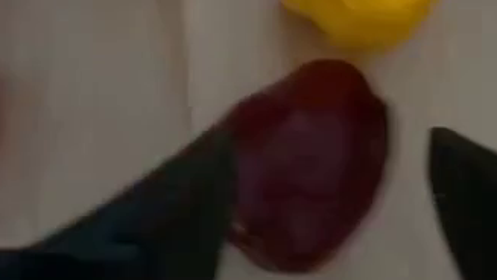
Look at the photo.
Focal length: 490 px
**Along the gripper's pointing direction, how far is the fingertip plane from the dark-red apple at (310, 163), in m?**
0.046

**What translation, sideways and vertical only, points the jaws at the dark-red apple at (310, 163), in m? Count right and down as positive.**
-0.004, +0.030

